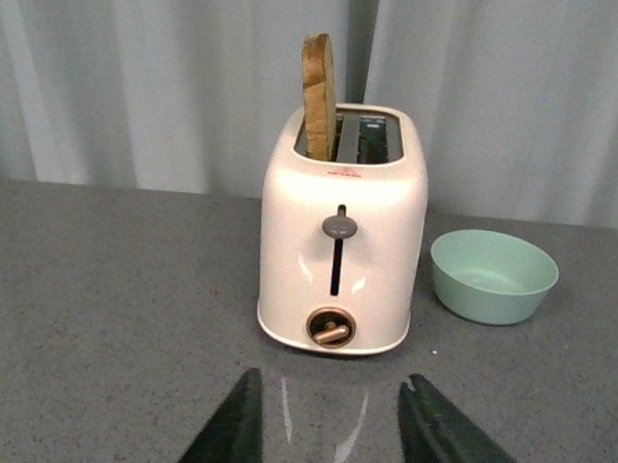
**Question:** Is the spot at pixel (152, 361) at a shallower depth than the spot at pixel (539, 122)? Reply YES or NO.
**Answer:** YES

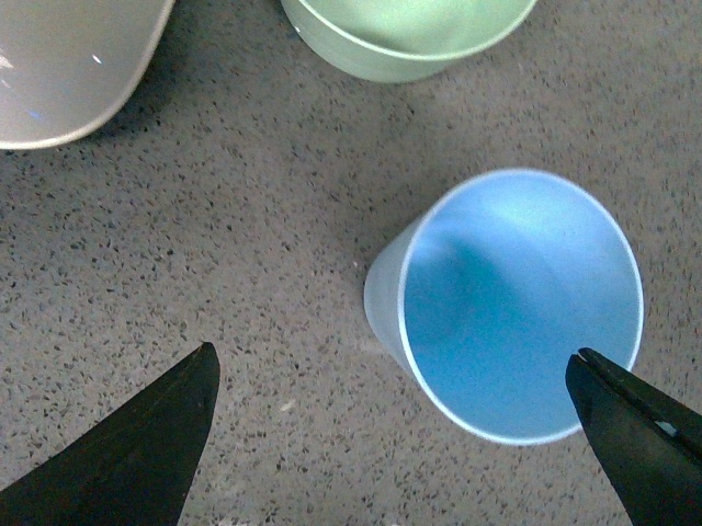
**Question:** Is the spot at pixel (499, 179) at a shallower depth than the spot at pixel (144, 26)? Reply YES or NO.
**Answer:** YES

